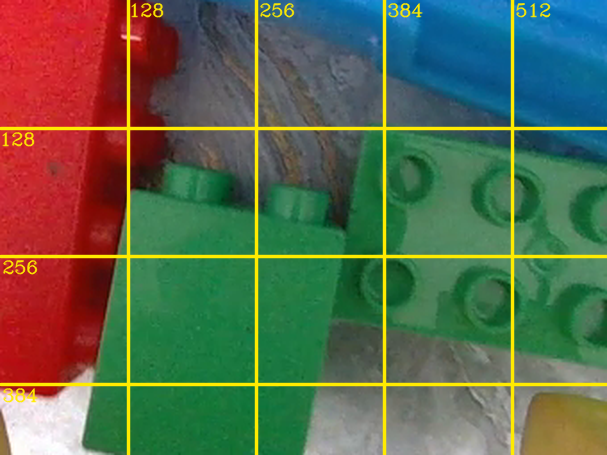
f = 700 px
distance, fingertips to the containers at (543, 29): 6 cm
